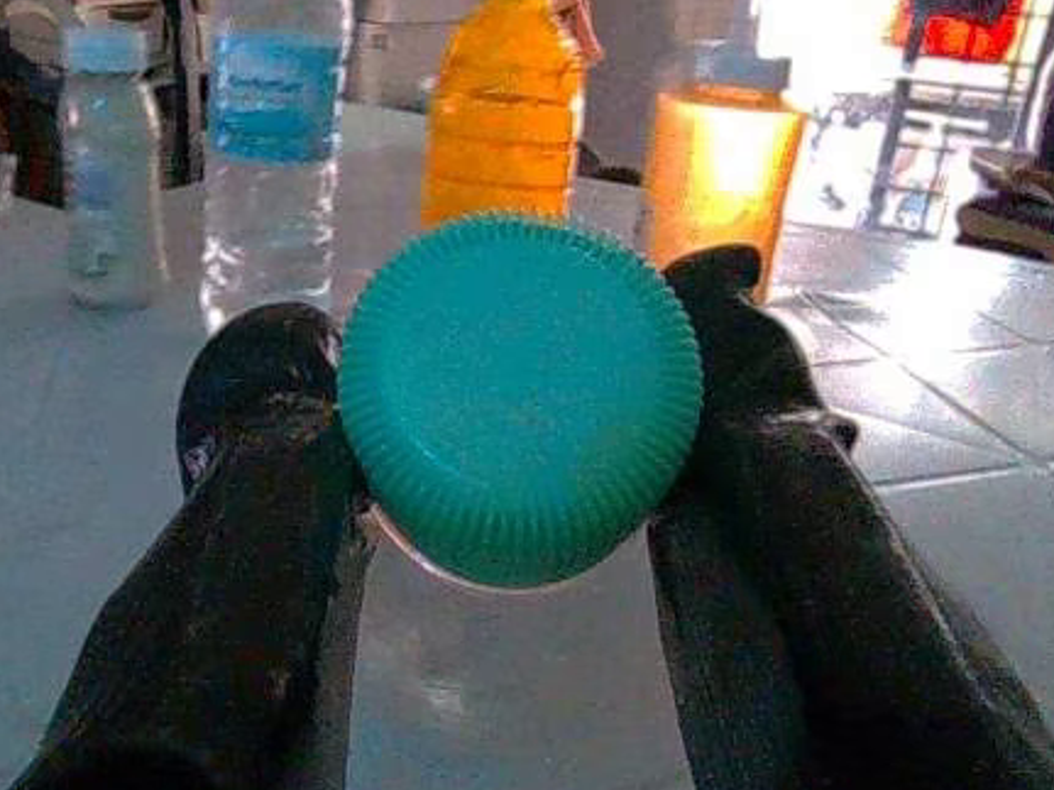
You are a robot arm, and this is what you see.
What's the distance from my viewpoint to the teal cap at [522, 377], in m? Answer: 0.083 metres
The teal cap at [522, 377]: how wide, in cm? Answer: 3.1 centimetres
